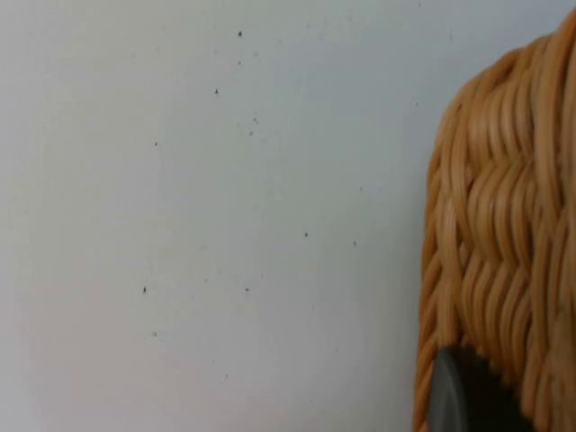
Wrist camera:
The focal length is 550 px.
The distance between the lens and the spot at pixel (211, 353) is 0.20 m.
Seen from the camera, the spot at pixel (265, 216) lies at a depth of 0.20 m.
The actual distance between the spot at pixel (247, 107) and the spot at pixel (265, 216) is close to 0.04 m.
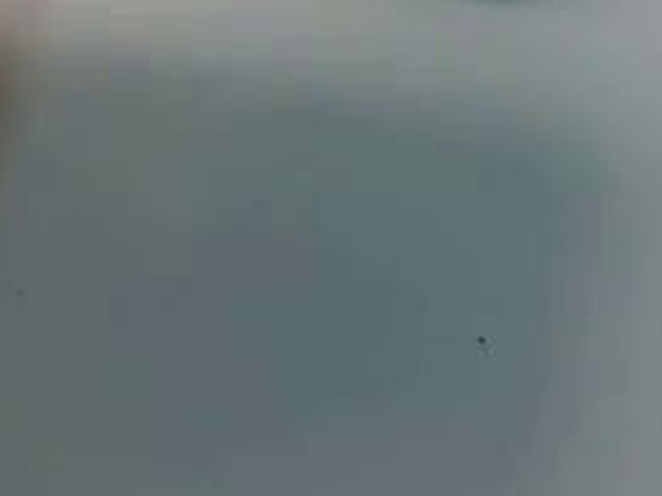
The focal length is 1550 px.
The distance between the lens and the spot at pixel (627, 41) is 0.54 m.
Seen from the camera, the spot at pixel (80, 413) lies at a depth of 0.45 m.
The actual distance between the spot at pixel (80, 413) and the spot at pixel (217, 90) is close to 0.13 m.
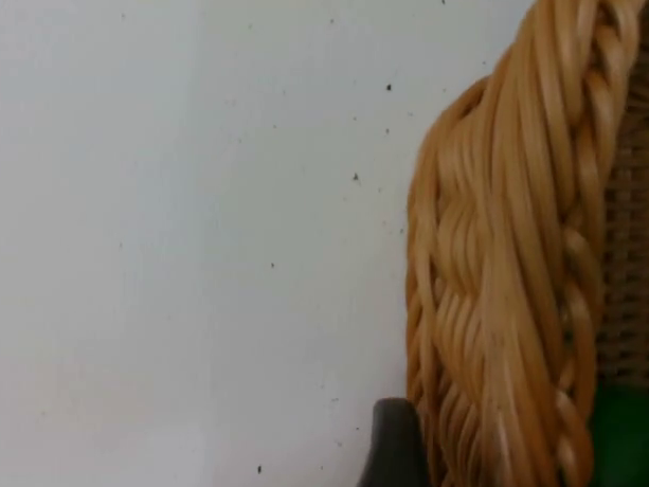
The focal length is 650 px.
The distance between the lens and the spot at pixel (145, 15) is 0.14 m.
Seen from the camera, the spot at pixel (570, 322) lies at a depth of 0.10 m.
The actual distance between the spot at pixel (345, 359) and the spot at pixel (3, 239) is close to 0.08 m.
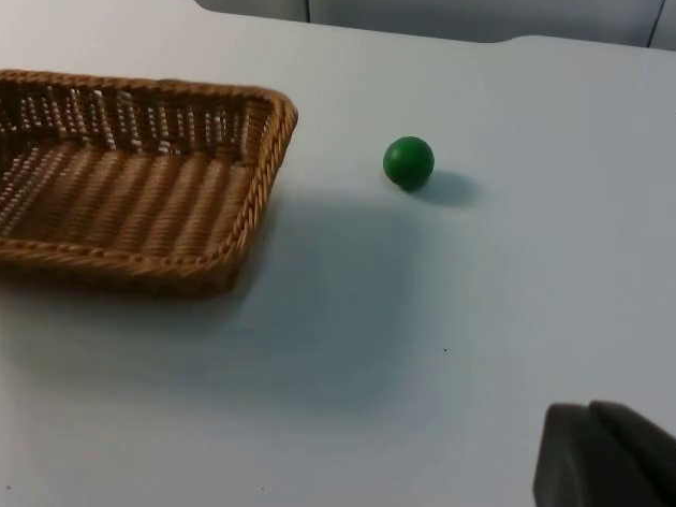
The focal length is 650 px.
The distance between the lens and the spot at pixel (235, 326) is 0.48 m.
Seen from the camera, the spot at pixel (373, 233) lies at a depth of 0.54 m.
The actual distance between the spot at pixel (622, 54) and the spot at pixel (663, 446) is close to 0.69 m.
